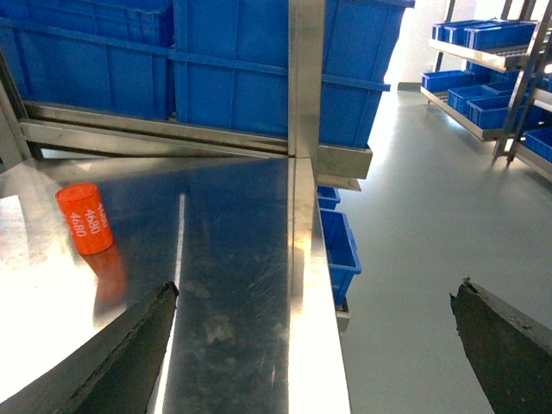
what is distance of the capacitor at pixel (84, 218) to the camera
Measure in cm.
around 43.1 cm
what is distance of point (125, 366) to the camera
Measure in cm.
around 7.9 cm
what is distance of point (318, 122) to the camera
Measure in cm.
around 70.7 cm
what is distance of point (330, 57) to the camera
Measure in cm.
around 72.5 cm
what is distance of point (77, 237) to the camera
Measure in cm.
around 44.1 cm
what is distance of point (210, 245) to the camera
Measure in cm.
around 47.9 cm
